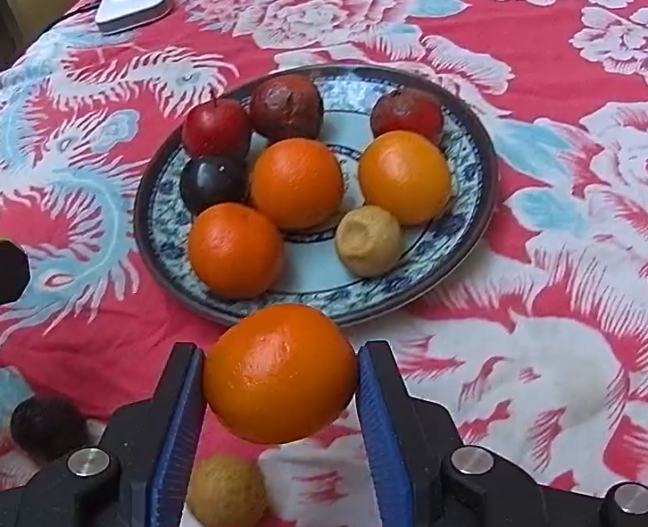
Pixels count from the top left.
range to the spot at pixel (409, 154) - 18.9 cm
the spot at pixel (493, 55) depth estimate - 27.6 cm
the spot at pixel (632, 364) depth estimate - 15.9 cm
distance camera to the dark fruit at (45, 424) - 15.8 cm
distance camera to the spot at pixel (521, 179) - 21.5 cm
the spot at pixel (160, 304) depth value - 20.5 cm
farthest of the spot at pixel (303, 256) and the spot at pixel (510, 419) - the spot at pixel (303, 256)
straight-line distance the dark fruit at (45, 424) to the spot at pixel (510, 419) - 14.7 cm
